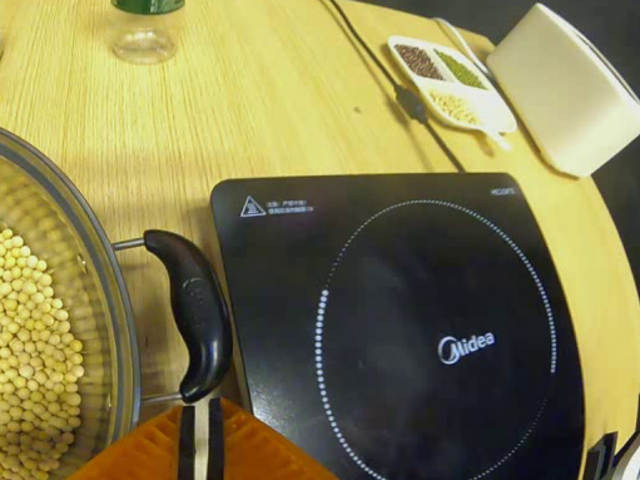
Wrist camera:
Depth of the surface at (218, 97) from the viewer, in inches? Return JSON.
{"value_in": 11.4}
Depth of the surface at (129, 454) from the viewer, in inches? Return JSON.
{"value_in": 3.6}
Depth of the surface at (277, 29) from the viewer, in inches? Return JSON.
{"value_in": 14.6}
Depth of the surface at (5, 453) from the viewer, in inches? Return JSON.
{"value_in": 4.7}
